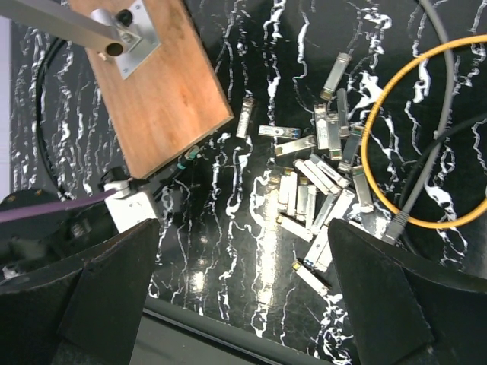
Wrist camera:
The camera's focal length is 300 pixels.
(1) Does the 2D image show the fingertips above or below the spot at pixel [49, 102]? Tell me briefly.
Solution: The fingertips appear below the spot at pixel [49, 102] in the 2D image.
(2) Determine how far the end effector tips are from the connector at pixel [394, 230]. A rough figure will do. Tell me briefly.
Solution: Roughly 24 cm.
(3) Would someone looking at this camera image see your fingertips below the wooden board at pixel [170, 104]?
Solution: Yes.
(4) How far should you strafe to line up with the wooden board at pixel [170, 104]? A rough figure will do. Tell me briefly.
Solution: Just about 12 cm to the left.
